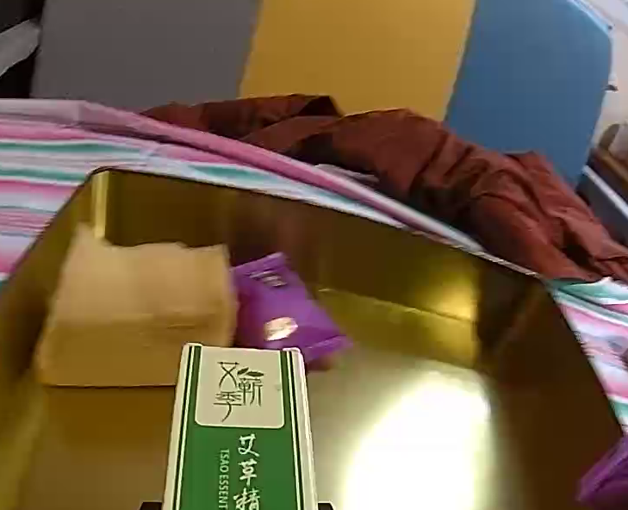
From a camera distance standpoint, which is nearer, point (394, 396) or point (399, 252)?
point (394, 396)

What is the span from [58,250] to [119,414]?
80 mm

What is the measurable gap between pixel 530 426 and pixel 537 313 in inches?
2.77

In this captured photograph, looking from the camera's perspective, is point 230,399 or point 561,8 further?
point 561,8

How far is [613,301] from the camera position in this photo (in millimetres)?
481

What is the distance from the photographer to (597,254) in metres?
0.50

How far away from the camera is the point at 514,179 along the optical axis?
462 millimetres

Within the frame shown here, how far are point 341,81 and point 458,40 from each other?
24.8 cm

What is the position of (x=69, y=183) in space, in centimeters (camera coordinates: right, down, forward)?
(-17.1, -5.8, 34.9)

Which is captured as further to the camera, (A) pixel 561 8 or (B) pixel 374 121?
(A) pixel 561 8

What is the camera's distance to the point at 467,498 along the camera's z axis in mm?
222

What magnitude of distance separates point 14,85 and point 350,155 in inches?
27.69

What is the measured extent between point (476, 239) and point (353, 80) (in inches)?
22.53

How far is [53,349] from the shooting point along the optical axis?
186 mm

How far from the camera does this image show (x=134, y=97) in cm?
89.1

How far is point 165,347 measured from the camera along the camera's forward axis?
0.670 ft

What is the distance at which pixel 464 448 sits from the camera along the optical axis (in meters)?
0.25

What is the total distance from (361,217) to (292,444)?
0.21 metres

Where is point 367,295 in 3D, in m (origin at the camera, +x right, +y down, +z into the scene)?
(0.033, 0.024, 0.322)

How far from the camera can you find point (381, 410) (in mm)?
251

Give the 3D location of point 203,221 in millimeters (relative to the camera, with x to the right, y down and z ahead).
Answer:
(-61, -19, 291)

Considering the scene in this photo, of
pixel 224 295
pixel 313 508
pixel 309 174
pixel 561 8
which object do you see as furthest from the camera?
pixel 561 8

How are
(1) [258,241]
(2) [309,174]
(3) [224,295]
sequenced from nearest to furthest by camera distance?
(3) [224,295]
(1) [258,241]
(2) [309,174]
